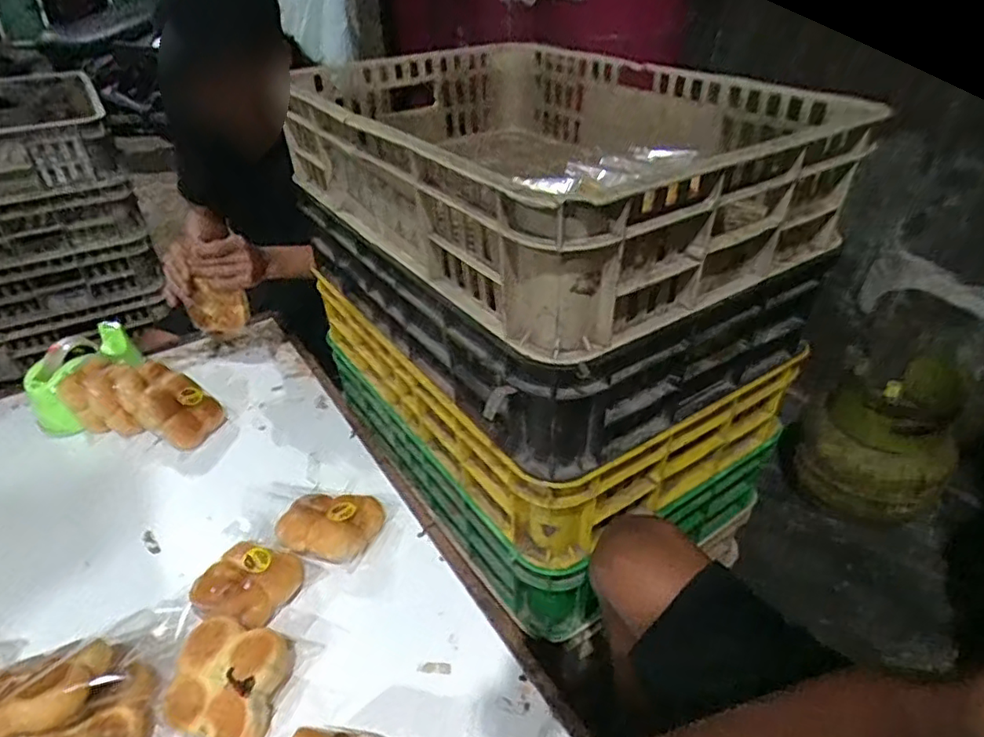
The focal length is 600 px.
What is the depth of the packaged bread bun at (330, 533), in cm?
79.5
